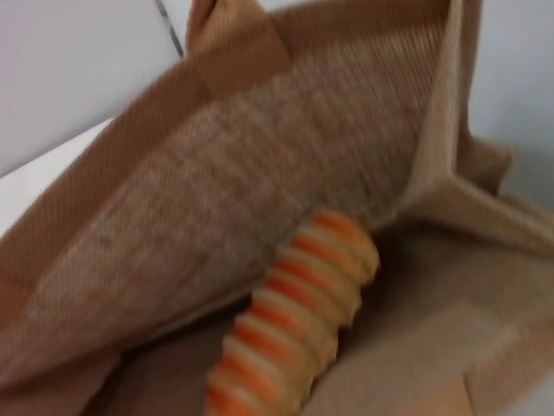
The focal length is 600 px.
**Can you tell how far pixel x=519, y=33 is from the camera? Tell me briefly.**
Pixel x=519, y=33 is at a depth of 40.1 cm.

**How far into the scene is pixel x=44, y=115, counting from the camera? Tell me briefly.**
Pixel x=44, y=115 appears at a camera distance of 82.8 cm.

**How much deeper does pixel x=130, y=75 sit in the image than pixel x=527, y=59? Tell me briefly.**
Behind pixel x=527, y=59, at a greater camera distance, sits pixel x=130, y=75, by 47.5 cm.

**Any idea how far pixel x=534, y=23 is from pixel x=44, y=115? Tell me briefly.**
Going straight from pixel x=534, y=23 to pixel x=44, y=115 covers 65.3 cm.

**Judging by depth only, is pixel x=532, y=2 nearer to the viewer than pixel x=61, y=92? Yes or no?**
yes

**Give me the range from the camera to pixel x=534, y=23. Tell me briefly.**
Pixel x=534, y=23 appears at a camera distance of 38.7 cm.

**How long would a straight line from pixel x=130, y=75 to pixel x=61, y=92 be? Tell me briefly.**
The distance separating pixel x=130, y=75 and pixel x=61, y=92 is roughly 10.0 cm.

